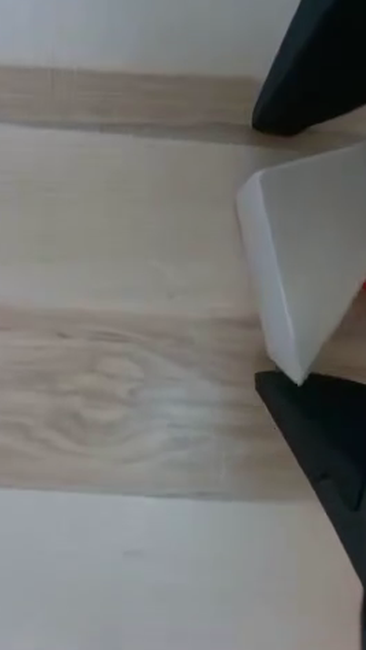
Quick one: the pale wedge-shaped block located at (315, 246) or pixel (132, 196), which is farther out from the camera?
pixel (132, 196)

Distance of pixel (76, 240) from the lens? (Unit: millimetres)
106mm

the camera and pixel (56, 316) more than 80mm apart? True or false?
true

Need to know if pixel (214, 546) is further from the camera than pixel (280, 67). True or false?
true

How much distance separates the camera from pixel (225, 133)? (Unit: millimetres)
104mm

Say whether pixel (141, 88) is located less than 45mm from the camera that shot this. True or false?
false

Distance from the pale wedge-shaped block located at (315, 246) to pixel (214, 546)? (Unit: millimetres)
80mm

